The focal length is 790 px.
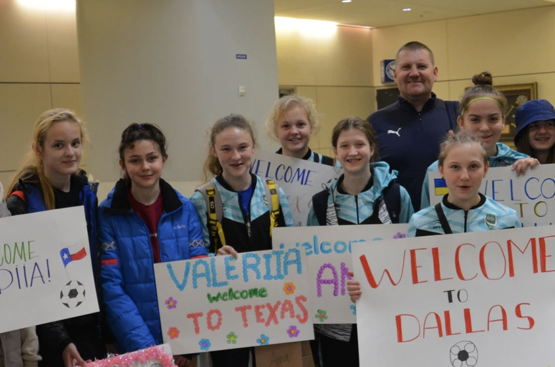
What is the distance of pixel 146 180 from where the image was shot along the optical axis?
9.75 feet

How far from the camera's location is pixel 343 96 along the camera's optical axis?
13.5m

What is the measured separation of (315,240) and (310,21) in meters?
10.1

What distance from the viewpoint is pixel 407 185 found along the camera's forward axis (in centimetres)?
367

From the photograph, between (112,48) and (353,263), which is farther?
(112,48)

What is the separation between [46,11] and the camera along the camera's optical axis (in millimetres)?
9408

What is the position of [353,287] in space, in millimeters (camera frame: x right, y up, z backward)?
(259, -355, -2670)

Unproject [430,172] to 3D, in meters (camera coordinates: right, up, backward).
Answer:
(0.62, 0.05, -3.17)

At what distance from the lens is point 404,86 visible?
12.2 feet

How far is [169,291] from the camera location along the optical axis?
9.92 ft

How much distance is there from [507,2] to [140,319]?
33.6 feet

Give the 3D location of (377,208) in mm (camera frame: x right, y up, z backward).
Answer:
(398, -99, -3115)

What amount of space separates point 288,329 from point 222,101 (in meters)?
4.74

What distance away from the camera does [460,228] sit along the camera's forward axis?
2752 mm

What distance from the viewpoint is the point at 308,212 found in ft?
11.5

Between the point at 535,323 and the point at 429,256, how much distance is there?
0.43 meters

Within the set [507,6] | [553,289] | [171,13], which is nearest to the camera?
[553,289]

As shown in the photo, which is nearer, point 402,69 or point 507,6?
point 402,69

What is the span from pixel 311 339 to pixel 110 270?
2.68ft

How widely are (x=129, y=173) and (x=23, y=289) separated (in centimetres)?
57

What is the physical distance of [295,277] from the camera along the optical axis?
10.2ft

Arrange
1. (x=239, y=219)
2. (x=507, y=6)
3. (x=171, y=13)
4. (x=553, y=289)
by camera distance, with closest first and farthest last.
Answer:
(x=553, y=289), (x=239, y=219), (x=171, y=13), (x=507, y=6)
